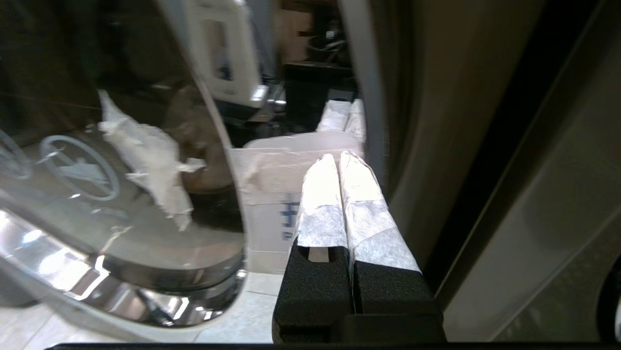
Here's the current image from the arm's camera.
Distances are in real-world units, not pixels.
How far is it from the point at (x=495, y=260) over to the point at (x=535, y=119)? 5.2 in
So how far away from us is the point at (x=495, y=260) in this picture? 10.5 in
How far is the point at (x=592, y=122) from me, looking through this camera? 6.9 in
need distance the point at (x=592, y=122) to the point at (x=473, y=318) 9.1 in
Would you say the point at (x=539, y=138) or the point at (x=450, y=271) is farther from the camera? The point at (x=450, y=271)
Depth estimate for the point at (x=535, y=119), please. 7.7 in
